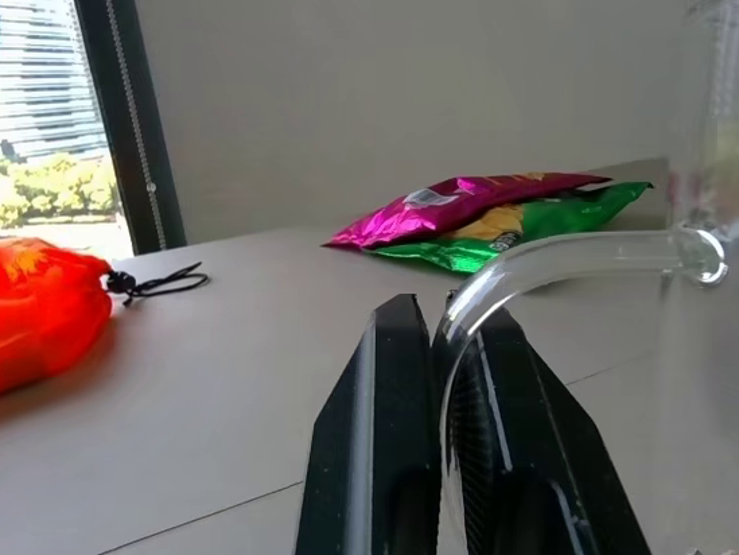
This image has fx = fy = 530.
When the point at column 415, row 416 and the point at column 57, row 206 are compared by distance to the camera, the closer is the point at column 415, row 416.
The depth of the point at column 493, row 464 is 6.1 centimeters.
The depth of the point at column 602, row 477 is 6.0 centimeters.
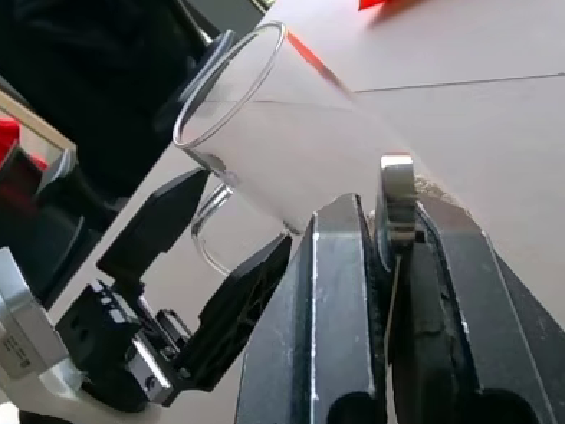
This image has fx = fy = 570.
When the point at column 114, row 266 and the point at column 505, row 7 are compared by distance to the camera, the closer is the point at column 114, row 266.
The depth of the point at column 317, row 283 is 6.9 centimeters.
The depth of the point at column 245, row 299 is 22.7 centimeters.
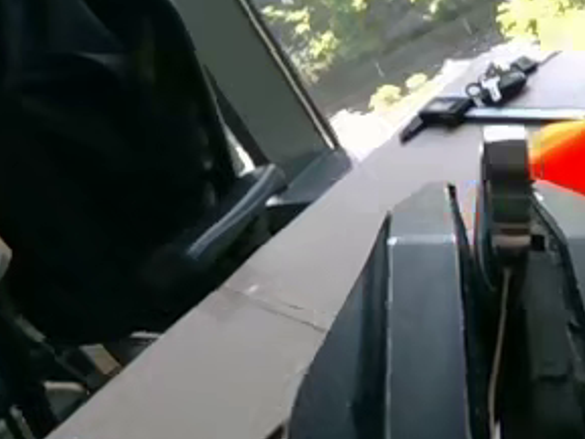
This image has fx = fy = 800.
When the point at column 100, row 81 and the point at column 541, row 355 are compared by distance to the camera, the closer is the point at column 541, row 355.
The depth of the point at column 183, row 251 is 93.6 centimeters.
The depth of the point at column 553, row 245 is 7.9 centimeters.
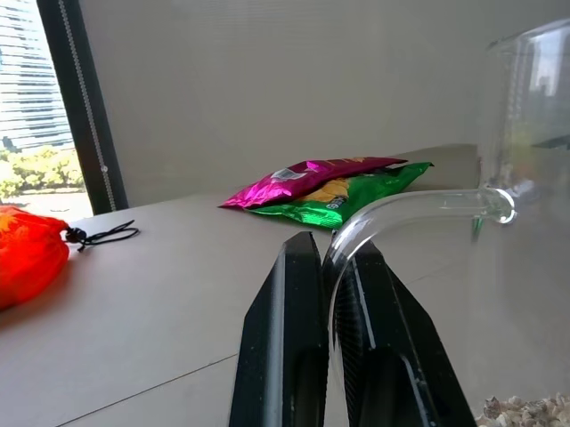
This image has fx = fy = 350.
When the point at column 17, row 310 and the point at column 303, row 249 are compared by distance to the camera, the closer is the point at column 303, row 249.
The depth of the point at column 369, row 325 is 6.2 centimeters.
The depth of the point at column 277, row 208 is 39.5 centimeters.
